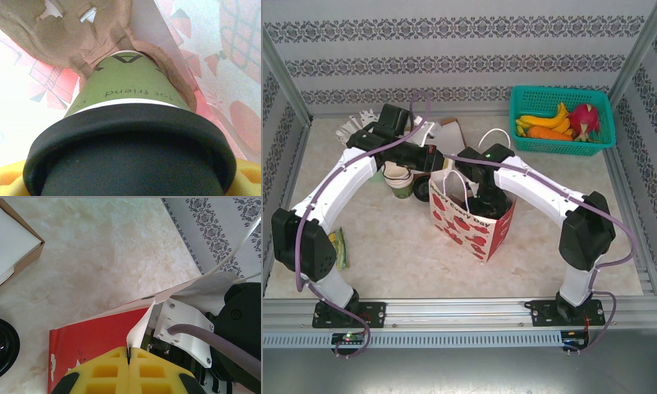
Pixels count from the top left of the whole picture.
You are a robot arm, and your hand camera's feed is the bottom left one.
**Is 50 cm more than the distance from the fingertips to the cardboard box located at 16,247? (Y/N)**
Y

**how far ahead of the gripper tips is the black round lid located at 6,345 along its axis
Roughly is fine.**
about 10 cm

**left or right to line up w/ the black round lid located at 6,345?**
left

